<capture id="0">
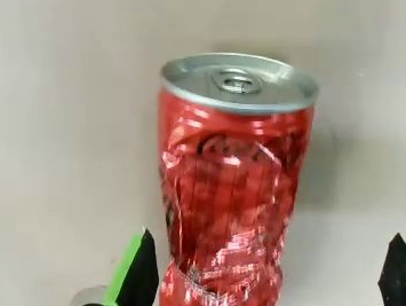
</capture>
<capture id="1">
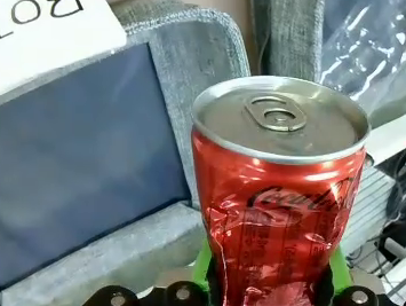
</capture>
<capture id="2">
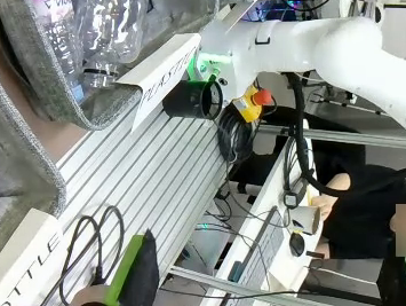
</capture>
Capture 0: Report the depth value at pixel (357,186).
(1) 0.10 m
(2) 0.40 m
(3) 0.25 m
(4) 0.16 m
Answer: 4
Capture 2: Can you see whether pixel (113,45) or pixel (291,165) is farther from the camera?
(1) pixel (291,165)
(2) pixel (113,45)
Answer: 1
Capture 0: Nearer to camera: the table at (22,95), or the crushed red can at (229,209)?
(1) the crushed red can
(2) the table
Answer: 1
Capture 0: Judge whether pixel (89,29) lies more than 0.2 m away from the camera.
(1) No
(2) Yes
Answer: 1
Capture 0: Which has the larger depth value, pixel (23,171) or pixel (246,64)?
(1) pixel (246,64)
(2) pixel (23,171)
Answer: 2
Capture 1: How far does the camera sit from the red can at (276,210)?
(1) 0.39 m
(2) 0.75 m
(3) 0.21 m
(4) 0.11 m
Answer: 4
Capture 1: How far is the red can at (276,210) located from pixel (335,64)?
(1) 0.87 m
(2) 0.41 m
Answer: 2
